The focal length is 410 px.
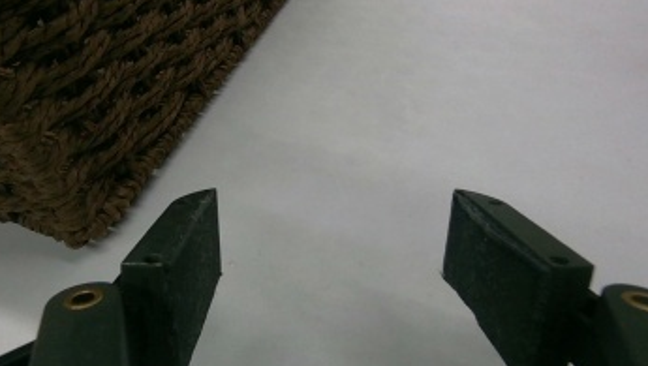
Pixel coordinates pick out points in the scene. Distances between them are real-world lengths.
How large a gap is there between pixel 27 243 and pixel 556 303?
0.152m

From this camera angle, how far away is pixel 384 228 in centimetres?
14.2

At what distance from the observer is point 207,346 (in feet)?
0.365

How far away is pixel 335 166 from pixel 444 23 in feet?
0.443

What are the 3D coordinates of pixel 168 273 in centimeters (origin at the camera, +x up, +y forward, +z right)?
(-1.4, 6.2, -2.5)

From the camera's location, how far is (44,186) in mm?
104

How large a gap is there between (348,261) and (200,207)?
6.2cm

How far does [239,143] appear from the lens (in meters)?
0.168

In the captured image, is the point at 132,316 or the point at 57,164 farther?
the point at 57,164

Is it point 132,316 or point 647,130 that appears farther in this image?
point 647,130

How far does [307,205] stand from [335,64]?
0.093 metres

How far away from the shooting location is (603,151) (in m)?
0.173

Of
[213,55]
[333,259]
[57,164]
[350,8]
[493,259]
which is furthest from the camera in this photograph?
[350,8]

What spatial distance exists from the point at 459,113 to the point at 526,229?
116 millimetres

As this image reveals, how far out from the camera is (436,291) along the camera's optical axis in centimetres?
12.6

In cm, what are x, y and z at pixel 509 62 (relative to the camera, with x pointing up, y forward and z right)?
(6.1, 21.6, 9.5)

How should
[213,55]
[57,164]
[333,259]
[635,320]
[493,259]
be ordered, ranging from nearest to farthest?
[635,320], [493,259], [57,164], [333,259], [213,55]

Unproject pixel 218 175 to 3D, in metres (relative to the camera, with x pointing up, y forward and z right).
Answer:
(0.003, 0.155, -0.041)

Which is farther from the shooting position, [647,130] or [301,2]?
[301,2]

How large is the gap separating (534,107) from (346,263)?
12.1cm

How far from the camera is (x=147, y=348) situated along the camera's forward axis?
0.209 feet

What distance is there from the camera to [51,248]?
129mm

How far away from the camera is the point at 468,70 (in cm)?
21.0
